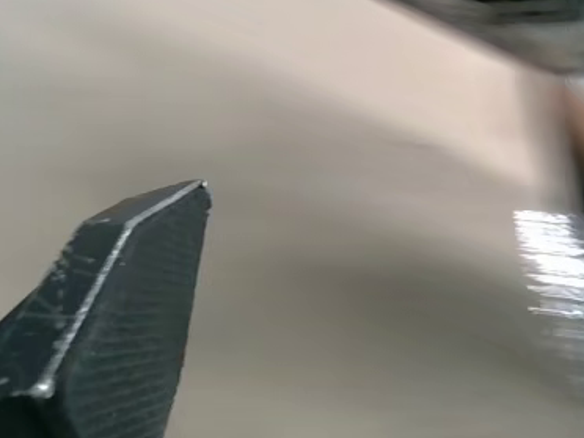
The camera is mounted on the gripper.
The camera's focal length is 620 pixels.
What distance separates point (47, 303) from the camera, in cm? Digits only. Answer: 6.6
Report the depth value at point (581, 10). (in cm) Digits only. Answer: 17.7
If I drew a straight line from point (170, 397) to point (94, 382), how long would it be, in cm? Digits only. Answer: 2.2
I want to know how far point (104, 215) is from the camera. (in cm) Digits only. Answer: 7.9
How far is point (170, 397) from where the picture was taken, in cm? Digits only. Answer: 8.6
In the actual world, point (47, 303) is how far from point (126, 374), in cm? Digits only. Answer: 1.2
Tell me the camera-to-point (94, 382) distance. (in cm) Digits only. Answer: 6.6
